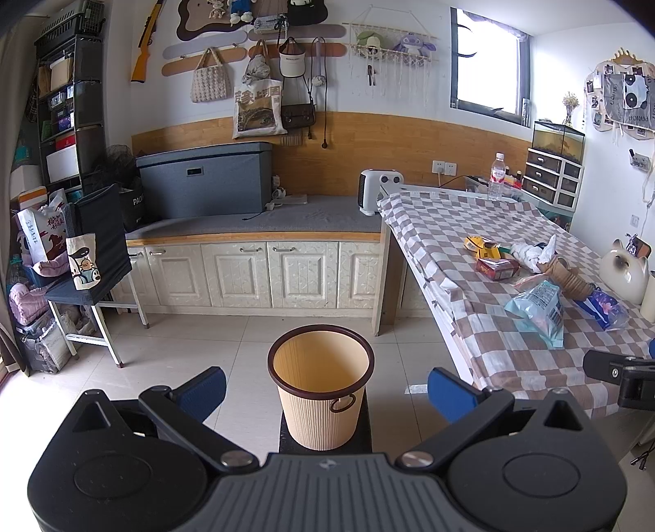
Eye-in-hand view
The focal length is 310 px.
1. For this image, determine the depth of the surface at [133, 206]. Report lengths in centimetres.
About 135.0 centimetres.
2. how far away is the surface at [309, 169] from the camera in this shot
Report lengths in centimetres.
About 175.2 centimetres.
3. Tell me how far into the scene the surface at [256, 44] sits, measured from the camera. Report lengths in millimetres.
About 1294 millimetres.
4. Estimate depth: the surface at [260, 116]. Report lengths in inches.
About 58.4 inches.
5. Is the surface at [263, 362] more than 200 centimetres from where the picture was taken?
No.
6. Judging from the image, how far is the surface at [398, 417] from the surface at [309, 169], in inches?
About 57.5 inches.
